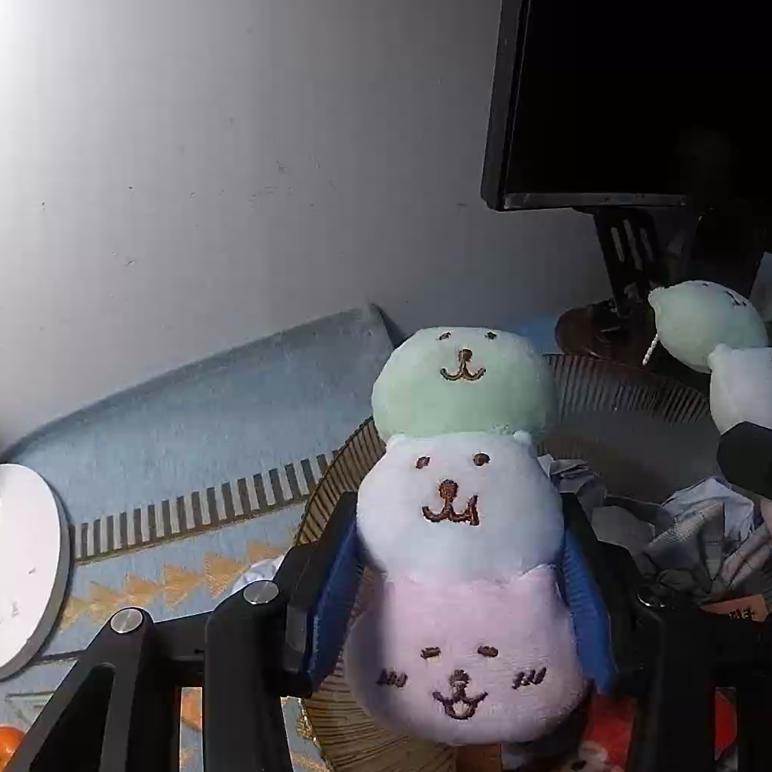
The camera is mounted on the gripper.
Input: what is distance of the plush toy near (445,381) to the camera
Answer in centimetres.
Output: 11.7cm
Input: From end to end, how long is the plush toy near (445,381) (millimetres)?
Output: 48mm
